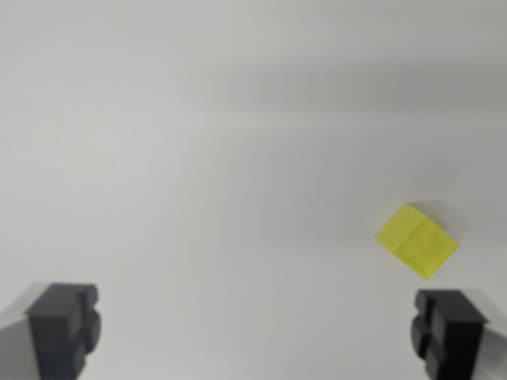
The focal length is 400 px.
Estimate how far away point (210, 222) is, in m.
0.47
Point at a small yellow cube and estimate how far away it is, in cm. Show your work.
Pixel: (410, 235)
Edges: (400, 260), (433, 222)
Apparent span = √((433 - 400)² + (260 - 222)²) = 50 px
True span ≈ 5.4 cm
Depth = focal length × true span / apparent span = 400 × 5.4 / 50 = 43.2 cm
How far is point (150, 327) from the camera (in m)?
0.50
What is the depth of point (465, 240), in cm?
49.3
